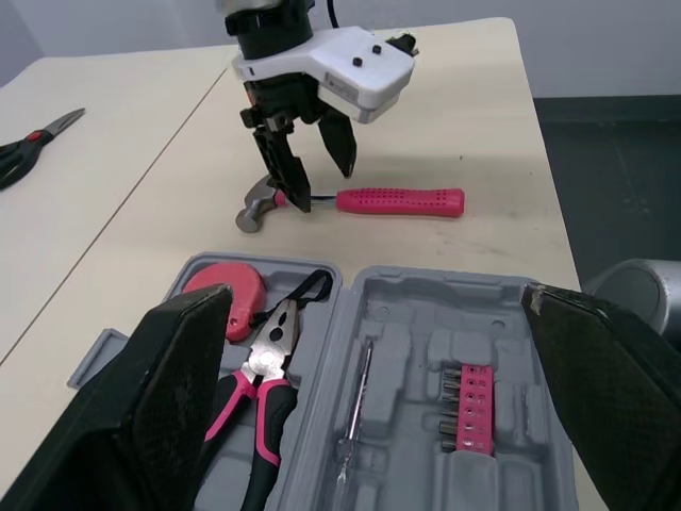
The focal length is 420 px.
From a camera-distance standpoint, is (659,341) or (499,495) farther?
(499,495)

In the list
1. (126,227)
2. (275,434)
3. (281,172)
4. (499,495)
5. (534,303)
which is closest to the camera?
(534,303)

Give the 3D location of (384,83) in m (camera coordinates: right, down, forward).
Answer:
(0.021, -0.094, 0.229)

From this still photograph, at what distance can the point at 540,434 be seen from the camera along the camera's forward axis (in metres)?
0.206

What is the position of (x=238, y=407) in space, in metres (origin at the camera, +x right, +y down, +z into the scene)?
(-0.060, 0.084, 0.235)

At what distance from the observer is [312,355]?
0.249 metres

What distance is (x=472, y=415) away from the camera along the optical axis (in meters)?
0.212

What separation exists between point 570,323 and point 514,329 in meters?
0.181

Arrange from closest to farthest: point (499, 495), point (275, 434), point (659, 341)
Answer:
1. point (659, 341)
2. point (499, 495)
3. point (275, 434)

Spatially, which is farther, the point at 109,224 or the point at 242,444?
the point at 109,224

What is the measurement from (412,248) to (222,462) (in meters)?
0.187

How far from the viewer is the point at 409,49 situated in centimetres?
26.0

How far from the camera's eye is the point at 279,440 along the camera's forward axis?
0.714 feet

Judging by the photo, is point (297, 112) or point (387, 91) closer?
point (387, 91)

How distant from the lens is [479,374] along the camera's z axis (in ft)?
0.740

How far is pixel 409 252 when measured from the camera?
31.3cm

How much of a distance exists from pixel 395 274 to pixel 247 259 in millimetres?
107

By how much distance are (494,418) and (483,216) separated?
165 millimetres

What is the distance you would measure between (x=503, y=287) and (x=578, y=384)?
7.40 inches

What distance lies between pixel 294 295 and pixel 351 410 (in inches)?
3.55

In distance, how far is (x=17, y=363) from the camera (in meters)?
0.292

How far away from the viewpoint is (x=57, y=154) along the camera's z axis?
1.606ft

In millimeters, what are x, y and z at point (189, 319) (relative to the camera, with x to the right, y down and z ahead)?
(-28, 11, 74)
